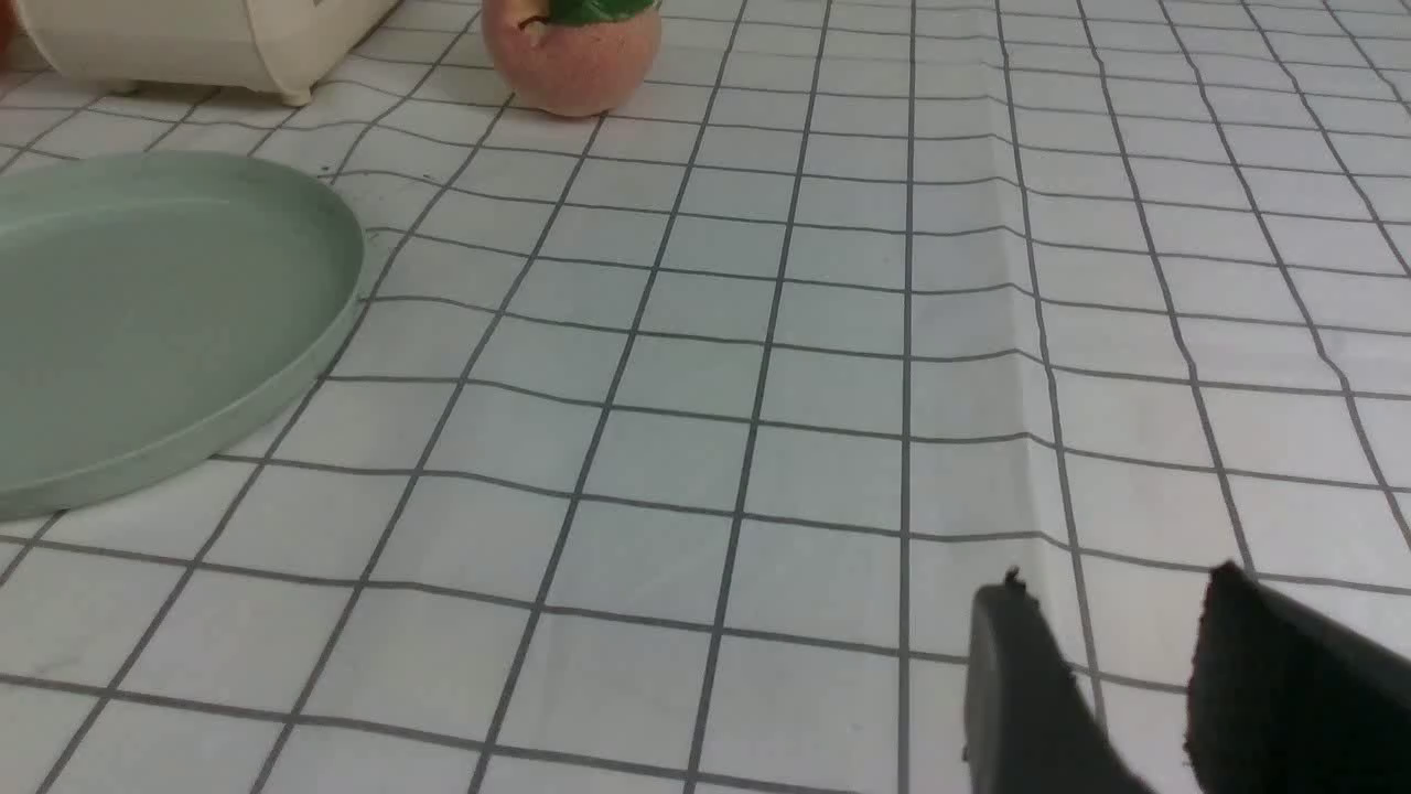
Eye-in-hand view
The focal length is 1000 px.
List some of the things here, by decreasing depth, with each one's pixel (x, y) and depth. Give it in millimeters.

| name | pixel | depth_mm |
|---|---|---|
| peach | [560, 70] | 432 |
| green plate | [158, 311] | 349 |

